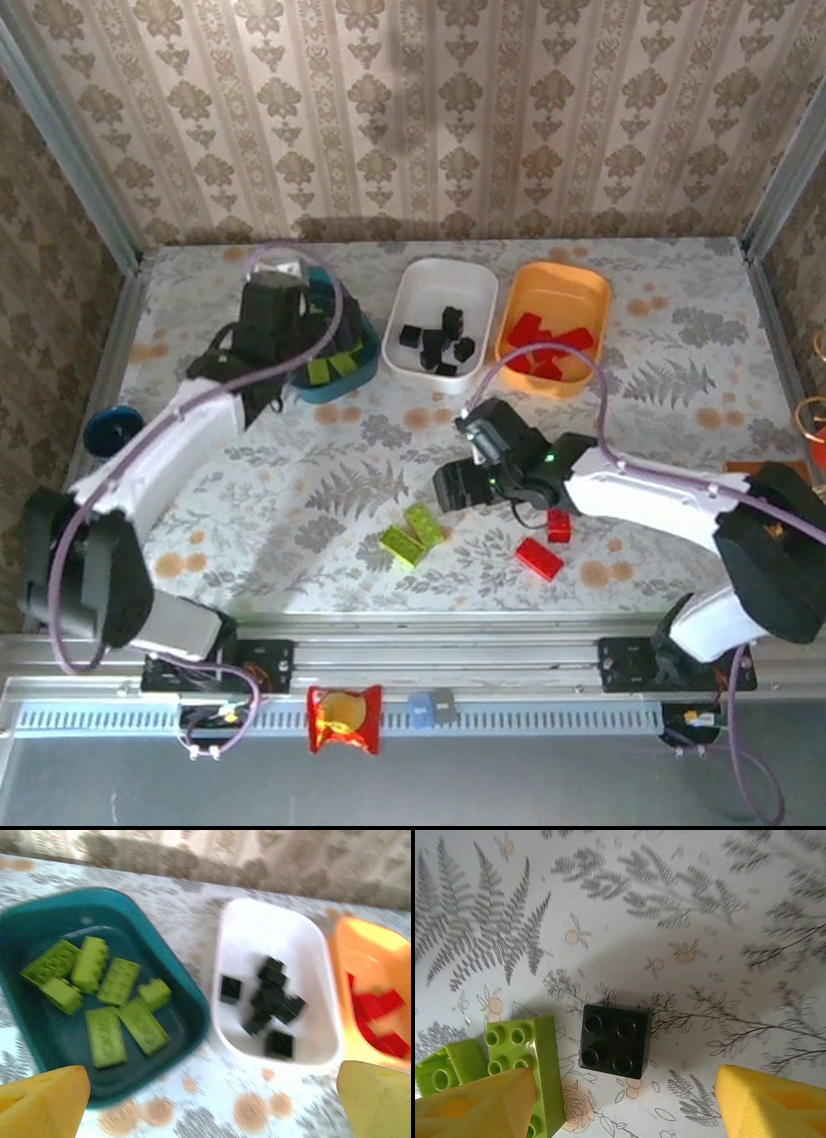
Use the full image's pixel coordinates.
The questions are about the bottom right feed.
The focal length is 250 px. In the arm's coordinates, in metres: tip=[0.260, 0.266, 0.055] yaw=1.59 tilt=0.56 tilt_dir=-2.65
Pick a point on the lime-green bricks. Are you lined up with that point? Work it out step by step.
Lime-green bricks: at (523, 1041)
Where the gripper would land: (637, 1064)
Error right in the image ≈ -0.058 m
Error up in the image ≈ 0.009 m
Image right, in the arm's axes = (cos(yaw), sin(yaw)) = (cos(1.59), sin(1.59)) = (-0.019, 1.000)
Image up, in the arm's axes = (-sin(yaw), cos(yaw)) = (-1.000, -0.019)
Move = error right × image right + error up × image up = -0.058 × (-0.019, 1.000) + 0.009 × (-1.000, -0.019) = (-0.008, -0.058) m
Goal = tip + move = (0.260, 0.266) + (-0.008, -0.058) = (0.252, 0.208) m
Distance to move = √((-0.008)² + (-0.058)²) = 0.059 m
Lined up (within 0.02 m)? 0.059 ≥ 0.02, so no
